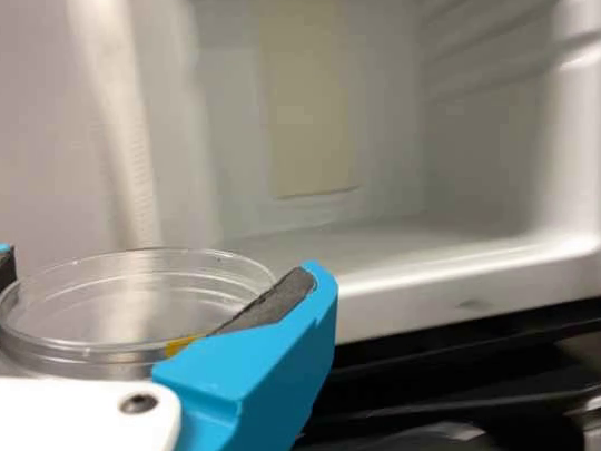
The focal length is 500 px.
How far is the spot at (x=12, y=217) from me, looking through this camera?
Along the camera's viewing axis, the spot at (x=12, y=217) is 11.5 in out.
Distance, the spot at (x=12, y=217) to the spot at (x=414, y=424)?
The estimated distance from the spot at (x=414, y=424) to the spot at (x=12, y=217) is 10.7 in.
What is the direct line distance between the spot at (x=262, y=226) and the spot at (x=398, y=345)?
Measured point to point, the spot at (x=262, y=226) and the spot at (x=398, y=345) are 9.2 in apart.
Depth estimate for the spot at (x=496, y=413), please.
The distance between the camera and the spot at (x=496, y=413) comes out to 12.4 in.
Say the depth of the spot at (x=398, y=345).
The distance between the camera and the spot at (x=398, y=345) comes out to 12.4 in.
What's the distance to the spot at (x=262, y=226) from the camera position?
Seen from the camera, the spot at (x=262, y=226) lies at a depth of 20.2 in.
